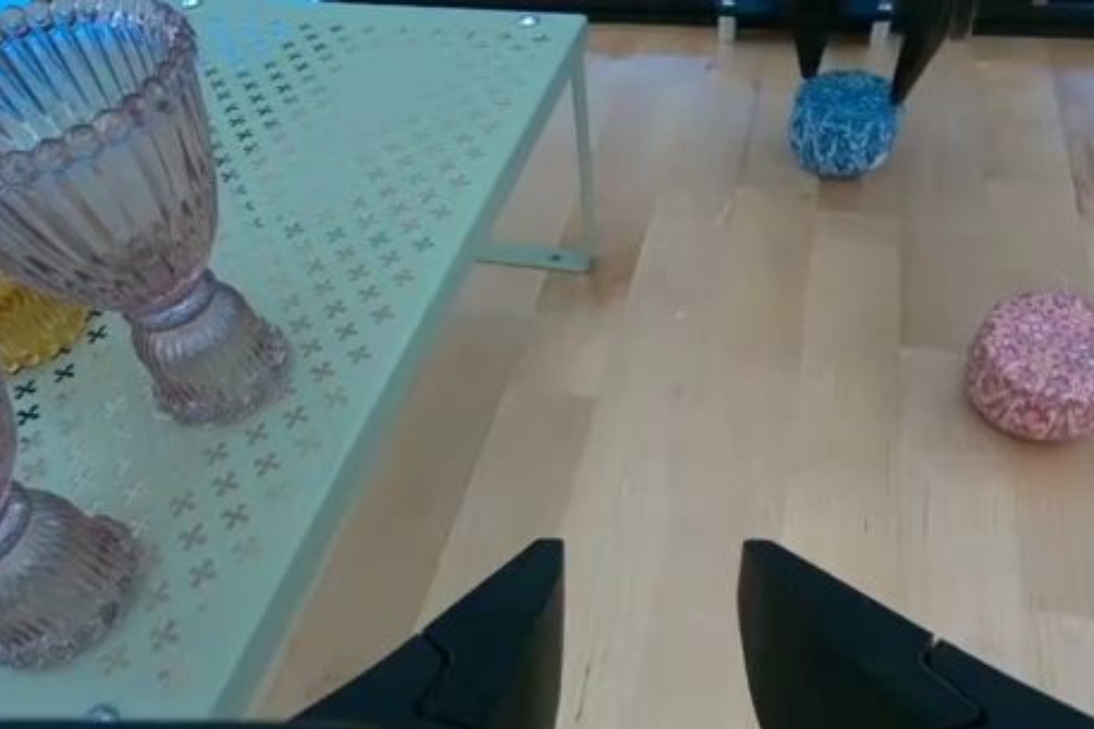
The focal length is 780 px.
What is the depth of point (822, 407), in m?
0.366
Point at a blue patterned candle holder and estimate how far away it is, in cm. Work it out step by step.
Position in the image: (844, 123)
Edges: (834, 177), (855, 71)
Size in pixels = sqrt((855 - 834)^2 + (177 - 71)^2) = 108 px
Physical size: about 6.5 cm
Depth = focal length * physical size / size in pixels = 780 * 6.5 / 108 = 46.9 cm
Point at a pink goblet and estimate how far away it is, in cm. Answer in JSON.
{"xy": [80, 158], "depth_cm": 14.3}
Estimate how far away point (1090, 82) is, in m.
0.502
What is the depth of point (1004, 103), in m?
0.496
